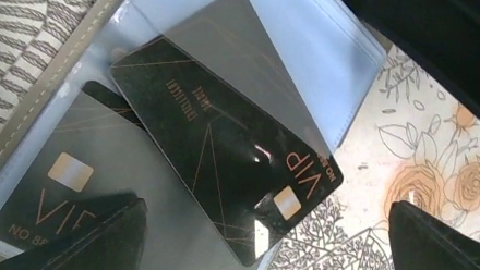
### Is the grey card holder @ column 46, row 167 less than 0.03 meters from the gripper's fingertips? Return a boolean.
false

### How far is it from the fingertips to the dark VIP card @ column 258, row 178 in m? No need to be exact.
0.02 meters

